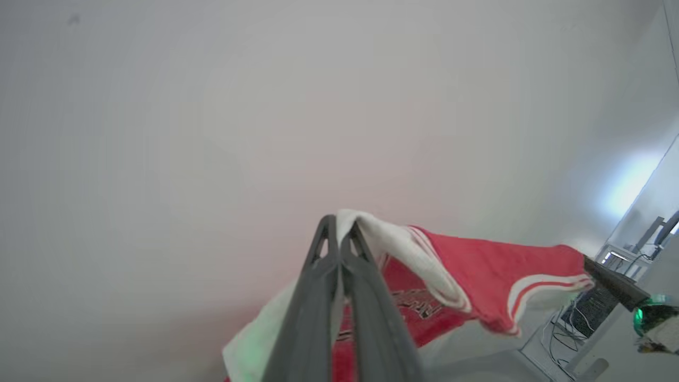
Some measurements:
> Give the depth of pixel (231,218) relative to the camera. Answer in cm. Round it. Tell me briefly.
Pixel (231,218) sits 24 centimetres from the camera.
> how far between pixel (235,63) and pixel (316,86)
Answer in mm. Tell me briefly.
Pixel (235,63) and pixel (316,86) sit about 71 millimetres from each other.
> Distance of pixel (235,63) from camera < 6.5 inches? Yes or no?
no
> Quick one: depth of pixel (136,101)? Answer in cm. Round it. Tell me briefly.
The camera is separated from pixel (136,101) by 20 centimetres.
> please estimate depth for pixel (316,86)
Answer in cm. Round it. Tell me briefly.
From the viewpoint of this photo, pixel (316,86) is 24 centimetres away.
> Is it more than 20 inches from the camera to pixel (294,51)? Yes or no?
no
